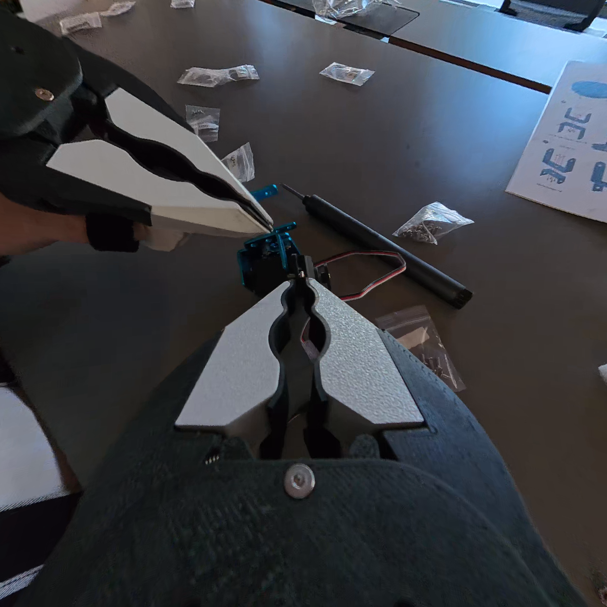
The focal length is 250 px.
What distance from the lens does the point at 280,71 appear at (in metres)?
0.352

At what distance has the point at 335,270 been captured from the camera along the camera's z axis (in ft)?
0.697

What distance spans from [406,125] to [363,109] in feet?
0.187

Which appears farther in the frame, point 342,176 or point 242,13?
point 242,13

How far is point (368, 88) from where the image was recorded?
32.7 cm

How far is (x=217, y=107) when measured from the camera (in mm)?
319

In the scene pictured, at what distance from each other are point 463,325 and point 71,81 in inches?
10.46

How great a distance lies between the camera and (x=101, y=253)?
22.8 cm

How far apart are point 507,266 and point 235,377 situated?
23.5 centimetres

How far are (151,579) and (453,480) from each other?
0.186 feet

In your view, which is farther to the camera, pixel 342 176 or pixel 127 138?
pixel 342 176

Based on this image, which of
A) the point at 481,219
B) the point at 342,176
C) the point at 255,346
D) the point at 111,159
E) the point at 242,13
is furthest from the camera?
the point at 242,13

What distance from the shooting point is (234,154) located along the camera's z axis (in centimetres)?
25.1

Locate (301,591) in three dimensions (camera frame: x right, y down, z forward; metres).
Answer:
(0.000, 0.043, 0.038)

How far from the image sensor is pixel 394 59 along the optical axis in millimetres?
356

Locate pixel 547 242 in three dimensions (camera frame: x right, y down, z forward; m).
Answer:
(0.208, -0.052, 0.217)

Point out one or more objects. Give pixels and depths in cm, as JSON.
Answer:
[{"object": "blue metal bracket", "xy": [262, 244], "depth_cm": 16.9}, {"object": "black screwdriver", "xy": [377, 243], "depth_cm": 20.7}, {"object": "black servo", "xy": [259, 276], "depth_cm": 16.3}]

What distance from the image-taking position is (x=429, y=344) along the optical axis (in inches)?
7.12
